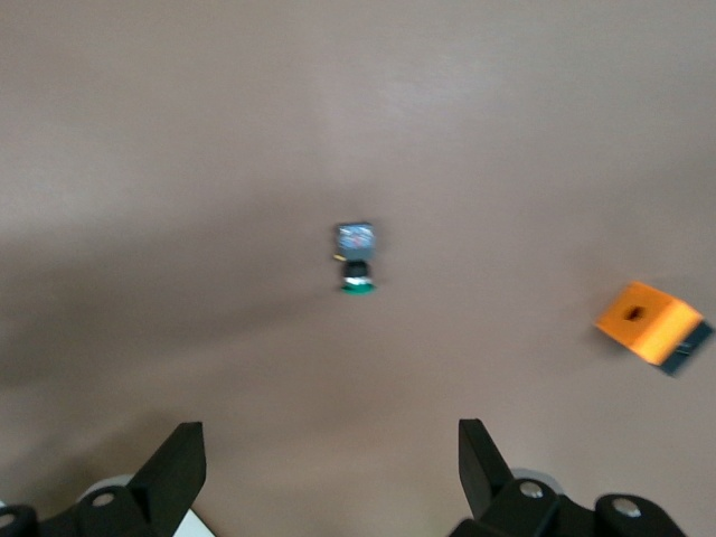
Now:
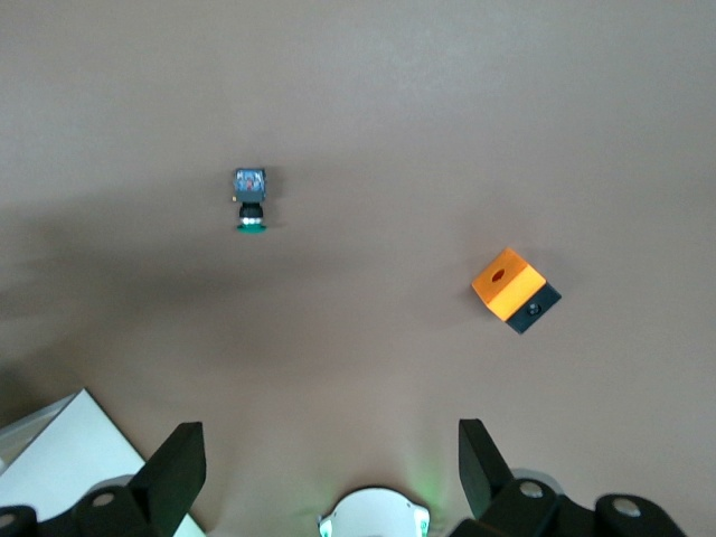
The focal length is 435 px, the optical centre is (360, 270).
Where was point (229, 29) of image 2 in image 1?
[326, 76]
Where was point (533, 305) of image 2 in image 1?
[686, 344]
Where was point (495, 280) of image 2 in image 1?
[630, 318]
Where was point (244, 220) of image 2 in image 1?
[349, 280]
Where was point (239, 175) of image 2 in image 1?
[345, 231]
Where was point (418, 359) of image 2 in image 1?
[540, 413]
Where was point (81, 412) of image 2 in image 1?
hidden
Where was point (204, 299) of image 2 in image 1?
[302, 370]
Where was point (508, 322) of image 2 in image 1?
[657, 365]
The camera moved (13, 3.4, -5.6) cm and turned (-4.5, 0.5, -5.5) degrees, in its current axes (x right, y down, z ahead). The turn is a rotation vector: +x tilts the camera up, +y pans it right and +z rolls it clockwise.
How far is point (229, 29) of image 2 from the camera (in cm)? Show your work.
Same point in image 1: (326, 76)
Lens distortion: small
With the camera's turn undone = (326, 76) rotated by (4.5, -0.5, 5.5) degrees = (342, 31)
Parallax in x = 342 - 229 = 113 px
Pixels from centre = 342 - 360 = -18 px
Depth = (focal length * move right - pixels from centre * move ahead) / parallax = (435 * 13 - (-18) * (-5.6)) / 113 = (5655 - 100.8) / 113 = 5554.2 / 113 = 49.2 cm
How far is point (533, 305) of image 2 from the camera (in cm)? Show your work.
Same point in image 1: (686, 344)
Lens distortion: small
With the camera's turn undone = (686, 344) rotated by (4.5, -0.5, 5.5) degrees = (669, 339)
Parallax in x = 669 - 533 = 136 px
Pixels from centre = 669 - 360 = 309 px
Depth = (focal length * move right - pixels from centre * move ahead) / parallax = (435 * 13 - 309 * (-5.6)) / 136 = (5655 - (-1730.4)) / 136 = 7385.4 / 136 = 54.3 cm
